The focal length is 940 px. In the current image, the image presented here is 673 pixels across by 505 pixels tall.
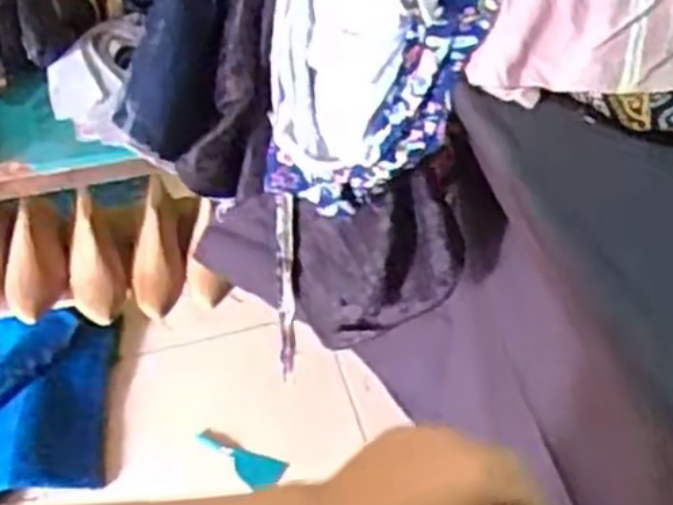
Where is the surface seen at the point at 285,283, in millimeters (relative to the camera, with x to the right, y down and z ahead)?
(-51, 29, 972)

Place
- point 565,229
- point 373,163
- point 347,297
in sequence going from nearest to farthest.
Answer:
point 565,229
point 373,163
point 347,297

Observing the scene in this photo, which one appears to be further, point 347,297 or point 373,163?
point 347,297

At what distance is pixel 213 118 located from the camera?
0.80 meters

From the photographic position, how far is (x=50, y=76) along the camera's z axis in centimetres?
101.2

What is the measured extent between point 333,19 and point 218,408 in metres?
1.09

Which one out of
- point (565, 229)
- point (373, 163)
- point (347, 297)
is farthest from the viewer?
point (347, 297)

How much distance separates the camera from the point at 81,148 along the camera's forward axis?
3.256 feet

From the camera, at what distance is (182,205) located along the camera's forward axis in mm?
1510

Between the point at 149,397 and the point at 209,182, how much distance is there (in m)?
0.88

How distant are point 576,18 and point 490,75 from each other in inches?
2.84

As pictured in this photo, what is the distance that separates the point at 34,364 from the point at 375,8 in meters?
1.01

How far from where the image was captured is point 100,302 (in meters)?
1.31

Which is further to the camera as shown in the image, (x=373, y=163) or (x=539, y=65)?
(x=373, y=163)

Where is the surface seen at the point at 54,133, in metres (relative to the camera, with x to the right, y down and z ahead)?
(-0.297, -0.128, 1.005)

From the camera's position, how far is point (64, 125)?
99.9 centimetres

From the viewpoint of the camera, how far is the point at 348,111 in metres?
0.73

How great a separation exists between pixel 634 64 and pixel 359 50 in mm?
199

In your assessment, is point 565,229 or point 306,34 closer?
point 565,229

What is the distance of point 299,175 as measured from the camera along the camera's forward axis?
821 mm

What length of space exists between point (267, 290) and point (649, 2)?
2.212 ft

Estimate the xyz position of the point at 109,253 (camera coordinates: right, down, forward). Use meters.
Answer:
(-0.321, -0.002, 1.366)

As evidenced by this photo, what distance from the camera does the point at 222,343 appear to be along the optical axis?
1.63m
